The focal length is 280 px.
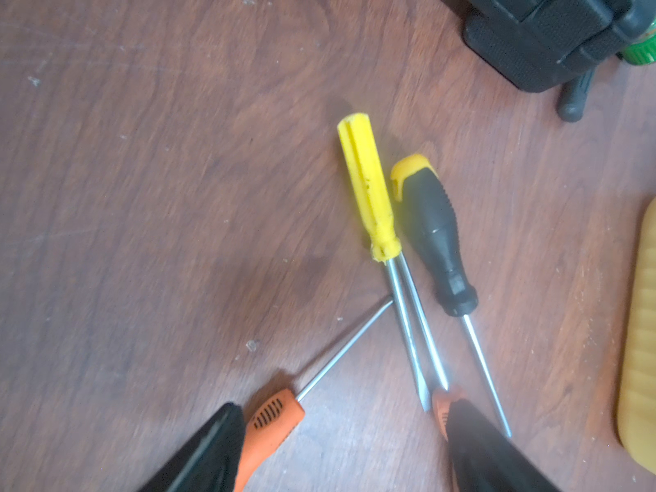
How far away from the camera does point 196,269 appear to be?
131mm

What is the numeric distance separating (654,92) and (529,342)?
243 mm

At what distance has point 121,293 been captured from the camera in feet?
0.40

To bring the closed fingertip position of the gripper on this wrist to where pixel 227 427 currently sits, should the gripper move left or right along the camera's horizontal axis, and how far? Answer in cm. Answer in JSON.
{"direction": "left", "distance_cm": 3.7}

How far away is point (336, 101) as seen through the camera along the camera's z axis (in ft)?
0.48

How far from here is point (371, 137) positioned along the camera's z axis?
0.436 ft

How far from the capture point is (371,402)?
0.15 m

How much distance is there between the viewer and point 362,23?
0.15 metres

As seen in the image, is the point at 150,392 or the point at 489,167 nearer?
the point at 150,392

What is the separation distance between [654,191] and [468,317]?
9.01 inches

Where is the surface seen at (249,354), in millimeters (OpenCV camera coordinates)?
(-38, 50, 137)

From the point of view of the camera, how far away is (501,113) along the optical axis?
0.18 m

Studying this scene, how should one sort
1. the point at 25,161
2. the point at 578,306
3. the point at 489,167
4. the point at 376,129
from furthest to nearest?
the point at 578,306, the point at 489,167, the point at 376,129, the point at 25,161

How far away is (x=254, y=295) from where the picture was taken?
5.40 inches

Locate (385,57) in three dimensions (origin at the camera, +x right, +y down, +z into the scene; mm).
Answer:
(33, -99, 155)

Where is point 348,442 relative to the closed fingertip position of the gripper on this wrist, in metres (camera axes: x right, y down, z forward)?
(0.004, 0.050, 0.057)

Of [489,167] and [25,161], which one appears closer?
[25,161]

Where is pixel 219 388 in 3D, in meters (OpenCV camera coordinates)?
(-0.051, 0.063, 0.133)

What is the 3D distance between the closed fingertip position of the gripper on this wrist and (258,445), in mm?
55

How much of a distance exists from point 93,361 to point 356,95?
16.8 centimetres

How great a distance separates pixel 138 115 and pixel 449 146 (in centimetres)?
16.2

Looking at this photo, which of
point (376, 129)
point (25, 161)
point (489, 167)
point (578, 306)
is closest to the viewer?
point (25, 161)

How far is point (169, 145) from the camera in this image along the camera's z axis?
128mm

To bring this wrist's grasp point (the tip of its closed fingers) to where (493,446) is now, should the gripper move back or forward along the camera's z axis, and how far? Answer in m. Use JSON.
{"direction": "back", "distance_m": 0.028}

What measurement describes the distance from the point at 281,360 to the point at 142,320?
2.51 inches

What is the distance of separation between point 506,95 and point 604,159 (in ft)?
0.36

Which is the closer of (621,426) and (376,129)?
(376,129)
